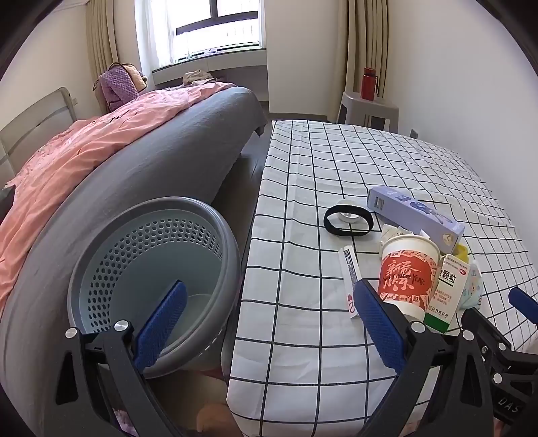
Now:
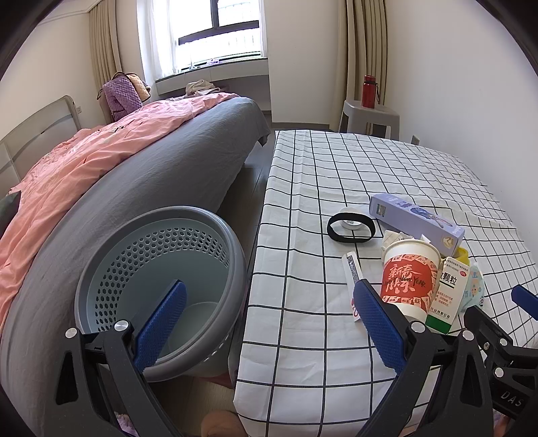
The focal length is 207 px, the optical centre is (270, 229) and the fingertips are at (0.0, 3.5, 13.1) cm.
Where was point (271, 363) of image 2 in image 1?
[265, 360]
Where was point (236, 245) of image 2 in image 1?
[230, 237]
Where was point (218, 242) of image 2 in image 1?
[211, 234]
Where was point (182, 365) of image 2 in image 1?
[177, 360]
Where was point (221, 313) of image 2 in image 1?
[215, 307]
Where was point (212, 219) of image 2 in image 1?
[205, 210]
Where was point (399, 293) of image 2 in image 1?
[398, 290]
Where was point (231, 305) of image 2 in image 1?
[224, 299]
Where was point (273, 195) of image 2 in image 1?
[268, 185]
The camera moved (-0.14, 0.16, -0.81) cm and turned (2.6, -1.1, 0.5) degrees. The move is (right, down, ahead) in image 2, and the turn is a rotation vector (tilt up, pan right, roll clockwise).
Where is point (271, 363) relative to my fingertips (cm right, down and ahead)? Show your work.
In image 1: (265, 360)
Lens distortion: too large to triangulate
Depth ≈ 15.9 cm
Right of the camera ≈ 0.1 cm
Down from the camera ≈ 12.1 cm
From the fingertips = (right, down, depth) − fingertips = (0.1, 12.1, 15.9) − (0.0, 3.5, 13.1) = (0.1, 8.6, 2.8) cm
Is that point where the fingertips would close? no
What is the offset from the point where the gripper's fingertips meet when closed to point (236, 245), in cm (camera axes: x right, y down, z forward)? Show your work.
In image 1: (230, 237)
Lens distortion: small
With the camera's turn undone = (230, 237) rotated by (-2.6, 1.1, -0.5) degrees = (234, 247)
Parallax in x = 234 − 236 = -2 px, too small to triangulate
Depth ≈ 24.4 cm
Right of the camera = (x − centre x) × depth / focal length = (236 − 270) × 24.4 / 207 = -4.0 cm
Down from the camera = (y − centre y) × depth / focal length = (245 − 229) × 24.4 / 207 = 1.9 cm
From the fingertips = (right, down, depth) − fingertips = (-4.0, 1.9, 24.4) − (0.0, 3.5, 13.1) = (-4.0, -1.6, 11.3) cm
Is that point where the fingertips would close? no
